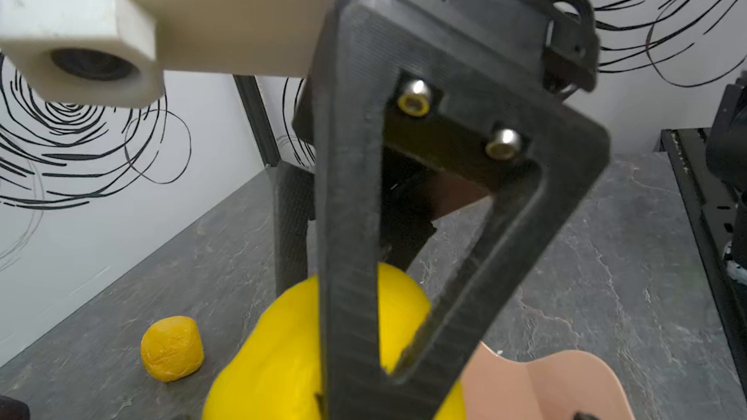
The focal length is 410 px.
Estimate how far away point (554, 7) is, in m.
0.10
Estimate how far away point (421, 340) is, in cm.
8.2
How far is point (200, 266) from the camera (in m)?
0.58
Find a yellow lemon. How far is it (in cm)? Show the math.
Pixel: (170, 346)
Endpoints: (163, 319), (179, 377)
Span in the image = √((179 - 163)² + (377 - 319)²) = 60 px
Actual span ≈ 5.3 cm
Depth = focal length · actual span / span in the image = 410 · 5.3 / 60 = 36.2 cm
